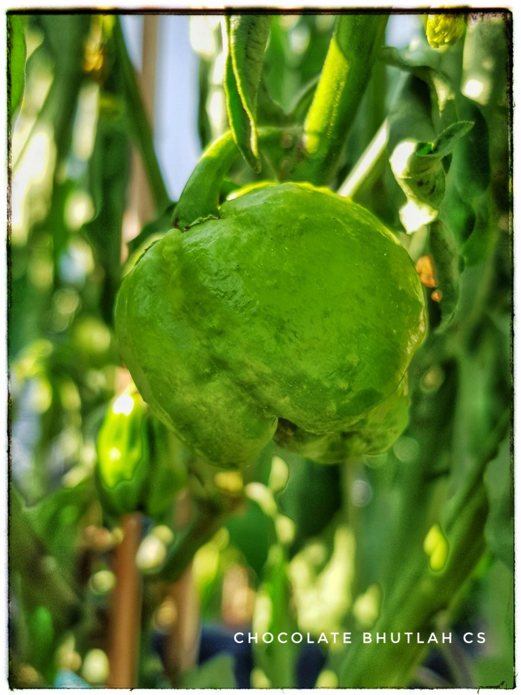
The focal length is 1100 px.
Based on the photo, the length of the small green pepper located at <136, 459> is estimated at 2.4 centimeters.
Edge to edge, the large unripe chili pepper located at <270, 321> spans 4.0 centimeters.
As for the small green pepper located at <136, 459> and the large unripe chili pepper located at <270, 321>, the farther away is the small green pepper.
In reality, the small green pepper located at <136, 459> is 1.6 centimeters wide.
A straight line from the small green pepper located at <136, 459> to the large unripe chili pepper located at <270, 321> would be 5.9 centimeters long.
